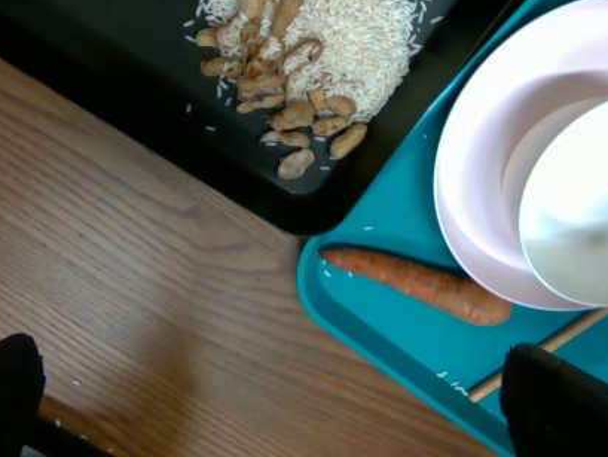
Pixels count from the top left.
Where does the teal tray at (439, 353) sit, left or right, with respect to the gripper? right
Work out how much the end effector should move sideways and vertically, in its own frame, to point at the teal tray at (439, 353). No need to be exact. right: 12 centimetres / down: 18 centimetres
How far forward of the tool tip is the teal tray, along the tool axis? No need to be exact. 18 centimetres
